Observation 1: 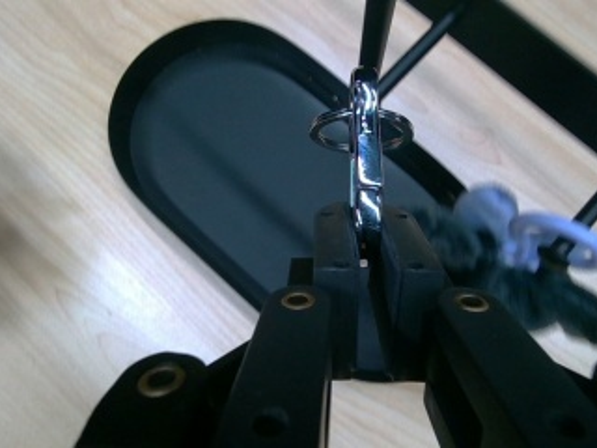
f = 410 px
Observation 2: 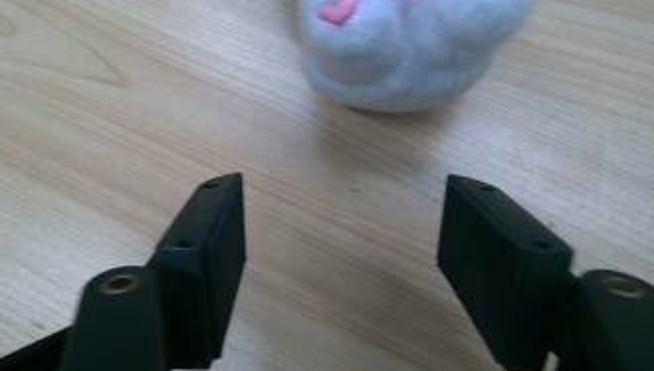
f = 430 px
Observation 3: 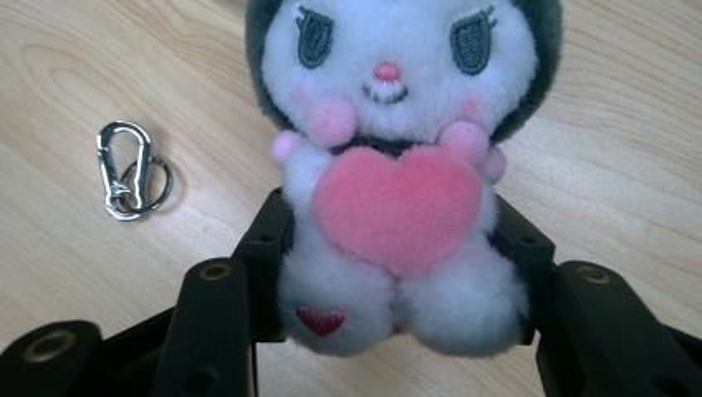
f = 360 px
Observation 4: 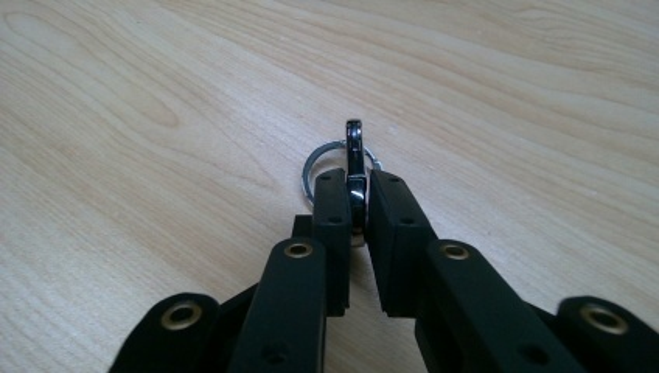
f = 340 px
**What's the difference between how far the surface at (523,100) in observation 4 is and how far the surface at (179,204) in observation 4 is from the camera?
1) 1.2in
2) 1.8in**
1

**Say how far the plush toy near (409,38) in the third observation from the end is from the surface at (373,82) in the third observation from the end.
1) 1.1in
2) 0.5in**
2

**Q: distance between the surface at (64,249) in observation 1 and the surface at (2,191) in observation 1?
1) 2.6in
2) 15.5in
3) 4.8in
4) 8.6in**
1

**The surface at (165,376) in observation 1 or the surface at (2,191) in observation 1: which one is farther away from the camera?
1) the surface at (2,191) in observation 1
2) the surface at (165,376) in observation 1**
1

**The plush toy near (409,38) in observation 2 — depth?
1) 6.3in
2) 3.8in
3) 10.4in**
2

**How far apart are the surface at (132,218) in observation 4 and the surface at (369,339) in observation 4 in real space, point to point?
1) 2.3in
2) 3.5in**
2

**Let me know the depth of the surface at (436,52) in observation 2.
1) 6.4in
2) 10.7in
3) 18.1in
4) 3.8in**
4

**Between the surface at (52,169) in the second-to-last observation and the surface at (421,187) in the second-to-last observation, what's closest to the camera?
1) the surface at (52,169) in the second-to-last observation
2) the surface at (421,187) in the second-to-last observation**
2

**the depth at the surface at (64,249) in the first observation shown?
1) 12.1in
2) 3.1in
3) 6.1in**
1

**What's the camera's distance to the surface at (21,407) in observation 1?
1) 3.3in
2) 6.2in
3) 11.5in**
3

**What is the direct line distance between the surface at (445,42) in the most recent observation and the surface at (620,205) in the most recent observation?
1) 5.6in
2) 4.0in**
2

